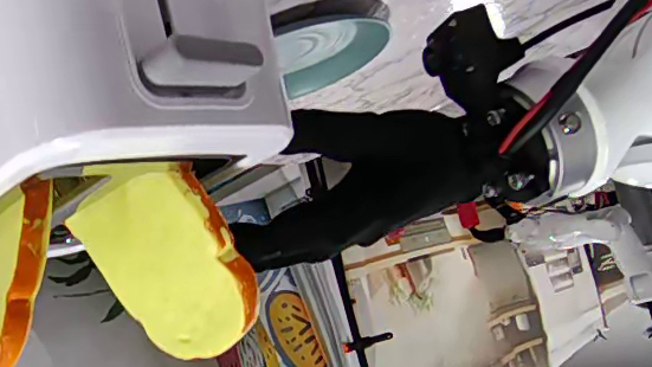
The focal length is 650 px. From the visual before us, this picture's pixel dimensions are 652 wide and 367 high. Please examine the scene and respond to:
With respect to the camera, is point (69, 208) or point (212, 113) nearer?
point (212, 113)

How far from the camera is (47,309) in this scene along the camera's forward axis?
3.051ft

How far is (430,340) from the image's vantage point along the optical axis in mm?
3334

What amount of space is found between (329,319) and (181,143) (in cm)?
125.7

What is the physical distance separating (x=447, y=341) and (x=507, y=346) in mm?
654

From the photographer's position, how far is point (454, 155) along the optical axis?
1.222 feet

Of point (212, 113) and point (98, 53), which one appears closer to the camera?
point (98, 53)

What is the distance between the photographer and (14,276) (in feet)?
0.784

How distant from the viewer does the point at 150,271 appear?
30.7cm

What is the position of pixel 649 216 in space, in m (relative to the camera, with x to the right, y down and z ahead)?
(1.321, 0.161, 3.134)

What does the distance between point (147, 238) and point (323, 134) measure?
0.104m

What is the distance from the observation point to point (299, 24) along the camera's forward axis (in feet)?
1.865

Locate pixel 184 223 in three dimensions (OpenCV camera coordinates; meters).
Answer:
(-0.064, 0.017, 0.287)

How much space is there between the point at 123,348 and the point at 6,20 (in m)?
0.876

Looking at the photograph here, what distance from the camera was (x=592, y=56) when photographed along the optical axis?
14.61 inches

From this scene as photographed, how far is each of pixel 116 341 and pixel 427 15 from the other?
2.176 feet

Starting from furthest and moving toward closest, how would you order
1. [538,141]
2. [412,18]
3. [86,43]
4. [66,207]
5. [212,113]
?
[412,18]
[538,141]
[66,207]
[212,113]
[86,43]

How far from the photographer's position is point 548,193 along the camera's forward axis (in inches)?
15.64

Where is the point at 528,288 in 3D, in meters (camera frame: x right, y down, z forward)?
(1.218, 0.673, 4.389)

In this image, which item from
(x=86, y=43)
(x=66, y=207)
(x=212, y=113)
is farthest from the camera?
(x=66, y=207)

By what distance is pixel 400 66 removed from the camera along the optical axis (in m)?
0.825

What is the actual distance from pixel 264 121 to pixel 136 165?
5.3cm

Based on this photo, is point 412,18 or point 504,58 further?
point 412,18
